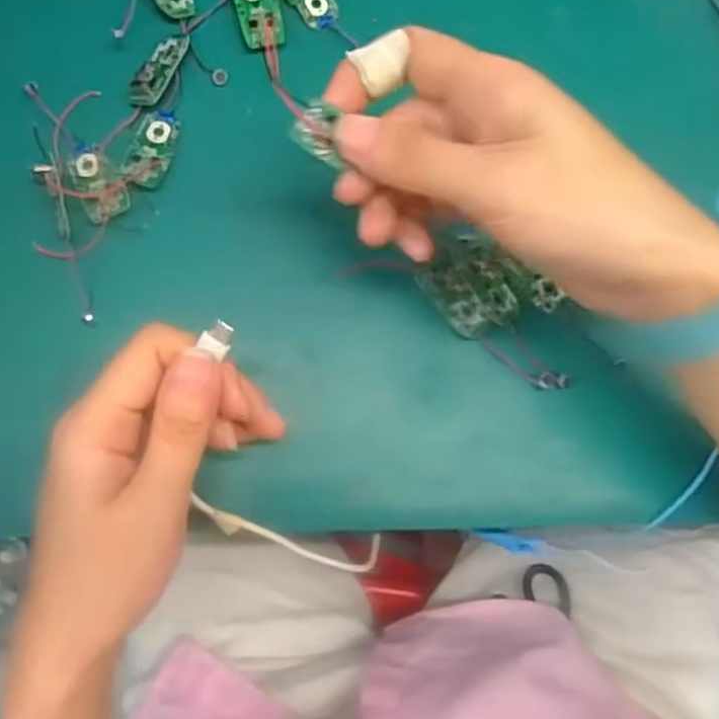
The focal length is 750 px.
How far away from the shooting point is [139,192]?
31.5 centimetres

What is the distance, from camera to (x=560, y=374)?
33.1 cm

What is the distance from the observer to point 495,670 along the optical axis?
42.9 centimetres

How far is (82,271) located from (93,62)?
0.323 ft

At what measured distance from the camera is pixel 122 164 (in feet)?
1.04

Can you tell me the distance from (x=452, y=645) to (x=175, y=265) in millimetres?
285

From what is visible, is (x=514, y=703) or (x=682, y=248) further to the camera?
(x=514, y=703)

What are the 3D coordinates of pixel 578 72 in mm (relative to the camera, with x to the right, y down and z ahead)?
(106, -140, 369)

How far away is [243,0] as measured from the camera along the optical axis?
33.5 centimetres

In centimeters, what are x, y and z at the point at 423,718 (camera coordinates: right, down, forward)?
(3.3, 18.7, 40.4)

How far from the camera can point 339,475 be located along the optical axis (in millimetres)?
327

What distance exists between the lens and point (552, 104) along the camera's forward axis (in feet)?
0.77

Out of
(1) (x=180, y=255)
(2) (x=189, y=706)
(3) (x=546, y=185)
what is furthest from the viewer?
(2) (x=189, y=706)

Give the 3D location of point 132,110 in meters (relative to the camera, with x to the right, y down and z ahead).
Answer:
(-0.103, -0.112, 0.328)

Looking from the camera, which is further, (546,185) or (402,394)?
(402,394)

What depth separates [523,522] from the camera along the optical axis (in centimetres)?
33.1

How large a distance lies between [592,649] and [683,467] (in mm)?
203

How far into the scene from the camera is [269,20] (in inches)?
13.18

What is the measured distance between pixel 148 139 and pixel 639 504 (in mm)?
264

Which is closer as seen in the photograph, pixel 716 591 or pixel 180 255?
pixel 180 255

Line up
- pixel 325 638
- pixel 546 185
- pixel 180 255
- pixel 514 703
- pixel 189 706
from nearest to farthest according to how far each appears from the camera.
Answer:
pixel 546 185 → pixel 180 255 → pixel 514 703 → pixel 189 706 → pixel 325 638

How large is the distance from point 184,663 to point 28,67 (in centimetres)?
35.7

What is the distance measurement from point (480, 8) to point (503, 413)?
0.631 ft
